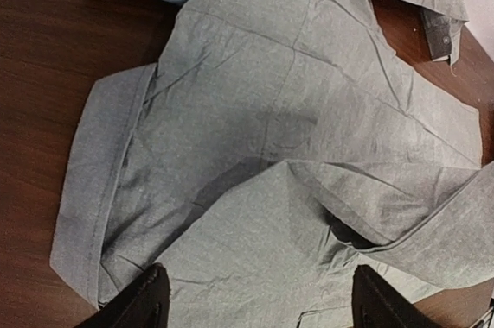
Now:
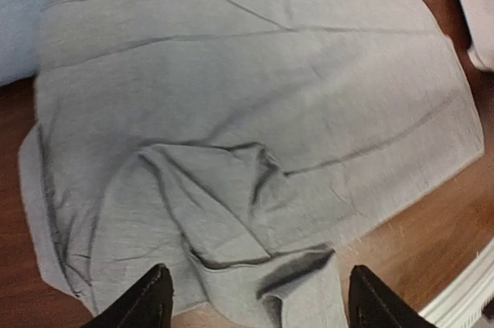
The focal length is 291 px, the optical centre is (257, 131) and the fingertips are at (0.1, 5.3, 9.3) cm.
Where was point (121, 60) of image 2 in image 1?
[289, 59]
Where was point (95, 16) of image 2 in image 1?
out of view
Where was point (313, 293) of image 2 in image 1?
out of view
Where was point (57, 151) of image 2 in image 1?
[156, 115]
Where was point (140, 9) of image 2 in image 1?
[329, 19]
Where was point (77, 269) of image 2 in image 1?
[113, 274]
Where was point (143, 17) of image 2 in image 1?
[328, 30]
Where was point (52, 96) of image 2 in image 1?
[197, 47]
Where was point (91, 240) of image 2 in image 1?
[158, 249]
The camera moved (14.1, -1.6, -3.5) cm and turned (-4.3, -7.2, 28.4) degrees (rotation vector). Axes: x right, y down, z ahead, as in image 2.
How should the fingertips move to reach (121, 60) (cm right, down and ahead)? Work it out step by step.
Match in image 1: (289, 59)
Lens distortion: too large to triangulate
Depth: about 24.1 cm
Right of the camera: about -12.4 cm
Down from the camera: about -6.5 cm
From the fingertips = (right, down, depth) - fingertips = (-12.4, -6.5, 24.1) - (0.1, 5.3, 9.3) = (-12.5, -11.8, 14.8) cm
Between the fingers? no
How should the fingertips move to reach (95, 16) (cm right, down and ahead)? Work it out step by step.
Match in image 1: out of view, so can't triangulate
Depth: about 22.7 cm
Right of the camera: about -15.0 cm
Down from the camera: about -10.6 cm
From the fingertips = (right, down, depth) - fingertips = (-15.0, -10.6, 22.7) - (0.1, 5.3, 9.3) = (-15.1, -15.9, 13.4) cm
Between the fingers? no
